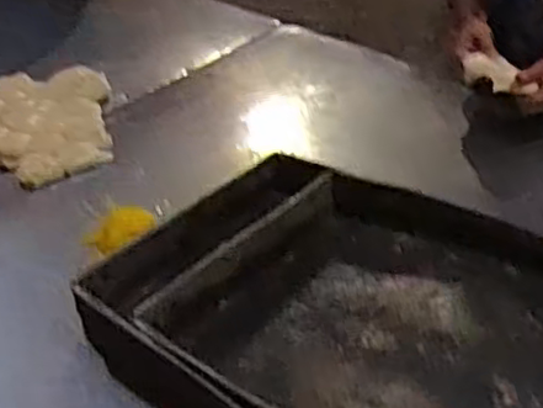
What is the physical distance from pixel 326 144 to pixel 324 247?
0.333 meters

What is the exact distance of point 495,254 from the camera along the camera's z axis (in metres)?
0.910

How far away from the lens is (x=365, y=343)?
2.761 feet

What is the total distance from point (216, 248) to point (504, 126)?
56.3 centimetres

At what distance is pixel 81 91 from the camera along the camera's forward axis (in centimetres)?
122.3

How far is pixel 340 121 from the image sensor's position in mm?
1292

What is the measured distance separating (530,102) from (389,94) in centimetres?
22.4

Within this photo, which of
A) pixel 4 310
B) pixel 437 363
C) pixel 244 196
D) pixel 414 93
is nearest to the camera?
pixel 437 363

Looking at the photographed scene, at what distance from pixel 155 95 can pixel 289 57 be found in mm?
231

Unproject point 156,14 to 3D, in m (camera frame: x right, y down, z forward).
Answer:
(-0.207, -0.344, 1.509)

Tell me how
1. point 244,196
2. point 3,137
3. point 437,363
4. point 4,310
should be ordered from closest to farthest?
point 437,363, point 4,310, point 244,196, point 3,137

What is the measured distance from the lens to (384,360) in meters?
0.813

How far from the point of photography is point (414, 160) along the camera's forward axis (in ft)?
4.071

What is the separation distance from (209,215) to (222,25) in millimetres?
572

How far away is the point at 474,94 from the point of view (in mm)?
1203

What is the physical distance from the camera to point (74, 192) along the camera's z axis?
103.8 centimetres

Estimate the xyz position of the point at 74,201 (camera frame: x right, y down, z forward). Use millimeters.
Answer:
(-239, -3, 1026)

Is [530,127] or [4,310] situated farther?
[530,127]

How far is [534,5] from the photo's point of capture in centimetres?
130.4

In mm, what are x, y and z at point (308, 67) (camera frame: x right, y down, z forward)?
(60, -223, 1345)

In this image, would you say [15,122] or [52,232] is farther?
[15,122]

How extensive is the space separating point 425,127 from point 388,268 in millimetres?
364
